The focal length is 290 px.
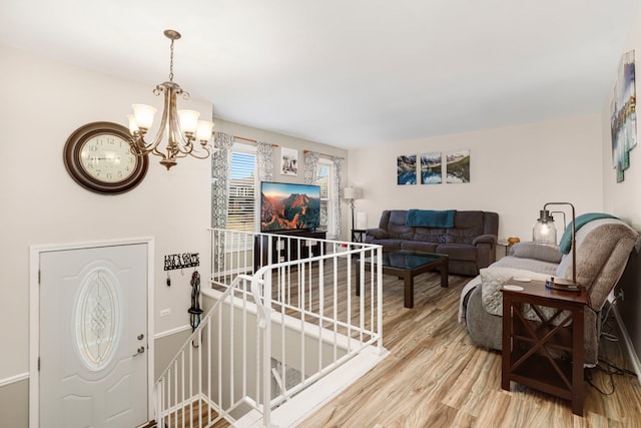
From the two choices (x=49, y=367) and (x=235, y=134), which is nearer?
(x=49, y=367)

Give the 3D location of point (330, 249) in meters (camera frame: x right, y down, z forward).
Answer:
(0.23, 0.83, 6.99)

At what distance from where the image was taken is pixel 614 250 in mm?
1887

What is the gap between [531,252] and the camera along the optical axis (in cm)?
373

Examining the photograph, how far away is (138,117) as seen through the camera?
2109 mm

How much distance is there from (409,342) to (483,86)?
3.04m

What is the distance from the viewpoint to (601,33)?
2.43 m

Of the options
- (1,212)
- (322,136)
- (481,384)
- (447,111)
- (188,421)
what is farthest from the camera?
(322,136)

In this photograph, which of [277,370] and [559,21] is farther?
[277,370]

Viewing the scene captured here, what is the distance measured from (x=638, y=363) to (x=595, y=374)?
27cm

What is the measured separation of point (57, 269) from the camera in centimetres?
289

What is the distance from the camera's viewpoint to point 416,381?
208cm

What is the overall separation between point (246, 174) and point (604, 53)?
15.7 ft

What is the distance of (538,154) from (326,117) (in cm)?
376

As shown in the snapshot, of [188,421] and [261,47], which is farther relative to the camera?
[188,421]

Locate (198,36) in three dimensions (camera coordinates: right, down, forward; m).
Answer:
(-1.01, -1.48, 2.45)

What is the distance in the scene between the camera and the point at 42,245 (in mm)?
2791

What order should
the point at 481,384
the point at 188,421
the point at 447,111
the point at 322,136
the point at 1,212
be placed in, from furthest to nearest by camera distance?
the point at 322,136 > the point at 447,111 > the point at 188,421 > the point at 1,212 > the point at 481,384

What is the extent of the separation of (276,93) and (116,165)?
201cm

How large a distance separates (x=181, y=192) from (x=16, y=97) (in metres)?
1.66

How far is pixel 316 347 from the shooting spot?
281cm

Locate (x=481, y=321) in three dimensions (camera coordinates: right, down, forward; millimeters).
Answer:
(1348, 899, 2467)

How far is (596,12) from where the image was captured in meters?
2.17
